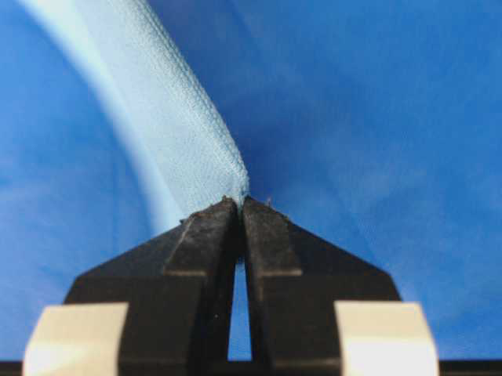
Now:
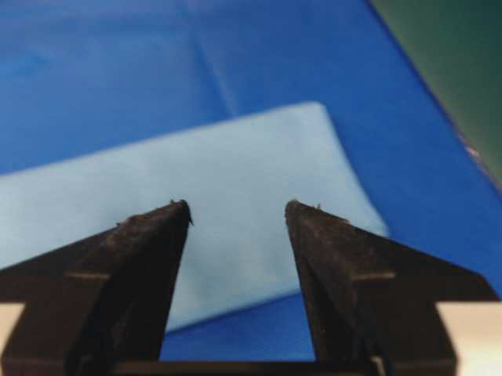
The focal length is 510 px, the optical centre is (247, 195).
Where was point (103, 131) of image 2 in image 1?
out of view
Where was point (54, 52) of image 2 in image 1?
out of view
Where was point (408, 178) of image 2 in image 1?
out of view
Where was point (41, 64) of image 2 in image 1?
out of view
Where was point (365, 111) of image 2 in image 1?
out of view
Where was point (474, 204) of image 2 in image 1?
out of view
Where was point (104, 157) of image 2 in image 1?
out of view
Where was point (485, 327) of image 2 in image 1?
on the gripper
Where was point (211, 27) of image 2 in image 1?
out of view
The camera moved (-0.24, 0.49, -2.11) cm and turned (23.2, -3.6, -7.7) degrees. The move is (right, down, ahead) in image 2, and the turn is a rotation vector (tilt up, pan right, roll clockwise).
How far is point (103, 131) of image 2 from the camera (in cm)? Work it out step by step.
Match in image 1: out of view, so can't triangulate
Depth ≈ 40.2 cm
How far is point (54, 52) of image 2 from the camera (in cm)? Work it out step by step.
Match in image 1: out of view, so can't triangulate
Depth ≈ 45.7 cm
